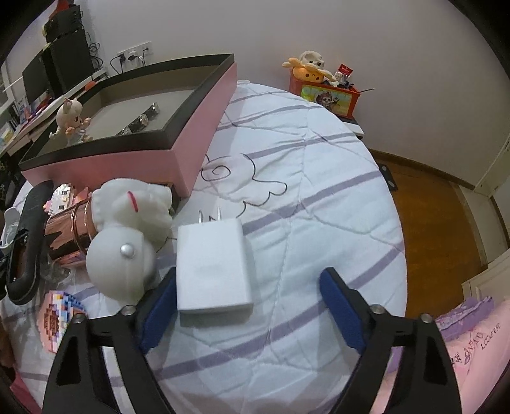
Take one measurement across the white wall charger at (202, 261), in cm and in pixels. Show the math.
True span ≈ 3.8 cm
Edges: (176, 265), (246, 256)
Span in pixels = √((246 − 176)² + (265 − 256)²) = 71 px
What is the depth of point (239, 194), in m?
0.145
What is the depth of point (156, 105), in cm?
21.0
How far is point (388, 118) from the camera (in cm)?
98.1
